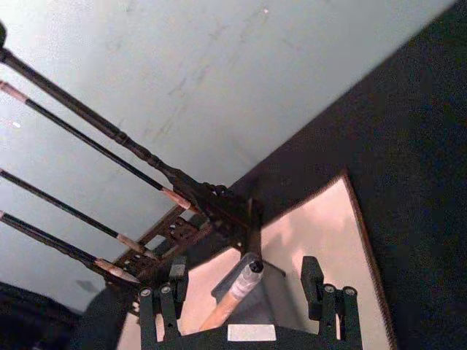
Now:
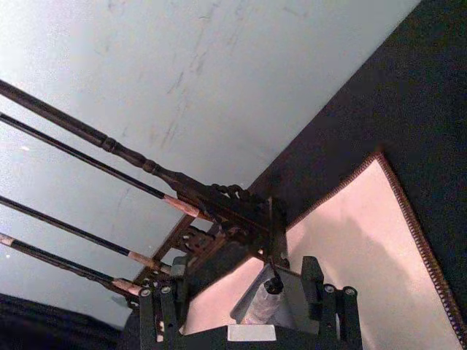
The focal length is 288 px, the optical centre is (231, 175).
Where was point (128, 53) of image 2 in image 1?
[138, 54]
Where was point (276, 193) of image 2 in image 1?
[255, 195]
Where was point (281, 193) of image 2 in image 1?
[259, 196]
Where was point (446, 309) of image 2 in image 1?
[376, 292]
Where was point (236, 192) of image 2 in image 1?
[222, 191]
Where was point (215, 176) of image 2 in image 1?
[201, 173]
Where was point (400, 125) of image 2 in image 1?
[363, 153]
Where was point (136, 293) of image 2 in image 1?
[117, 274]
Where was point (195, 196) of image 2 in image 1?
[190, 191]
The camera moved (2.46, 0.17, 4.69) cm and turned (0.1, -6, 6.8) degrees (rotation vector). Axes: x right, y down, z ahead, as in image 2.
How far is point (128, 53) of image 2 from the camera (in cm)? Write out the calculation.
In image 1: (138, 54)
Lens distortion: small
Without the rotation = (138, 54) rotated by (-0.1, 6, -6.8) degrees = (157, 68)
Parallax in x = 157 − 128 = 29 px
Pixels from centre = 157 − 231 = -74 px
Depth = (focal length × move right − pixels from centre × move ahead) ÷ parallax = (288 × 2.46 − (-74) × 4.69) ÷ 29 = (708.48 − (-347.06)) ÷ 29 = 1055.54 ÷ 29 = 36.4 cm
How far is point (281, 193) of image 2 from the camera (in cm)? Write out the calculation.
In image 1: (259, 196)
Lens distortion: small
Without the rotation = (259, 196) rotated by (-0.1, 6, -6.8) degrees = (292, 192)
Parallax in x = 292 − 281 = 11 px
Pixels from centre = 292 − 231 = 61 px
Depth = (focal length × move right − pixels from centre × move ahead) ÷ parallax = (288 × 2.46 − 61 × 4.69) ÷ 11 = (708.48 − 286.09) ÷ 11 = 422.39 ÷ 11 = 38.4 cm
